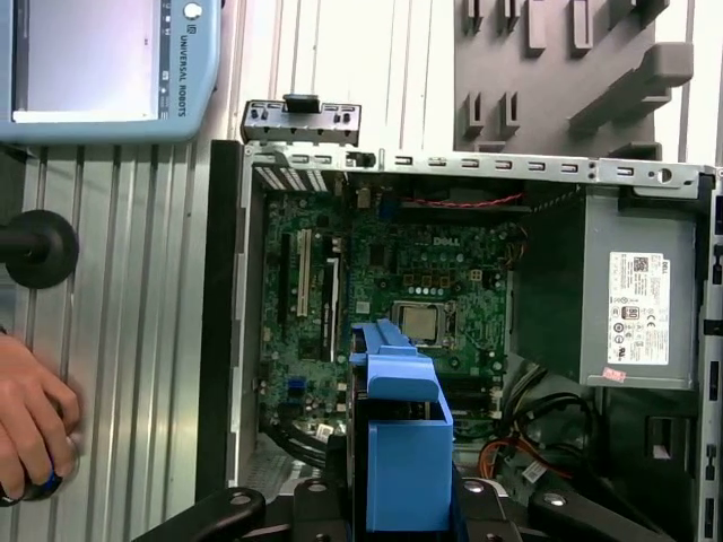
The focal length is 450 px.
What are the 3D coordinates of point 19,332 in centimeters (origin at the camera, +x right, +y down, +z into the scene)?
(-36.3, 5.9, 46.8)

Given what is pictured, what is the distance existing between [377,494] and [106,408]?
462mm

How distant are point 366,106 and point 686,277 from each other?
32.7 centimetres

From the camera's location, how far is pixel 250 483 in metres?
0.378

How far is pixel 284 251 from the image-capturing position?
0.442 m

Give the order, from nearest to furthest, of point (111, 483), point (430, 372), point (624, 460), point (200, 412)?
point (430, 372)
point (200, 412)
point (624, 460)
point (111, 483)

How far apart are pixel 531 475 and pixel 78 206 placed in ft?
1.729

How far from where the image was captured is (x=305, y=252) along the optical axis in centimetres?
43.7

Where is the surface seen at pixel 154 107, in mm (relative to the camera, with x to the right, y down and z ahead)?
(-204, -166, 435)

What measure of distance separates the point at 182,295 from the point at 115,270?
7.6 centimetres

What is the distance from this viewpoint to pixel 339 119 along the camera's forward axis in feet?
1.100

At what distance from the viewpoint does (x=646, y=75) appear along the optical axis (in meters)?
0.333

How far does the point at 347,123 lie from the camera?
0.335 m

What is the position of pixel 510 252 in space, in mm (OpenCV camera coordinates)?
(149, -24, 448)

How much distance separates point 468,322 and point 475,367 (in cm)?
4.6

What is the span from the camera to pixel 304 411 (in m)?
0.442

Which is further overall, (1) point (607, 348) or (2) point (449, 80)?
(2) point (449, 80)

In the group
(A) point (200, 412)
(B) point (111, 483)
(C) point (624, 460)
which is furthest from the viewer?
(B) point (111, 483)

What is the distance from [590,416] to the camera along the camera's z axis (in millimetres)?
451

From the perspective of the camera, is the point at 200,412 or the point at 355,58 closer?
the point at 200,412

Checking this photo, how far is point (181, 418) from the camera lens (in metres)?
0.467

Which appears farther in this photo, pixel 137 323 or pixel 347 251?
pixel 137 323

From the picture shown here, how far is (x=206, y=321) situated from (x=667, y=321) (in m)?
0.314
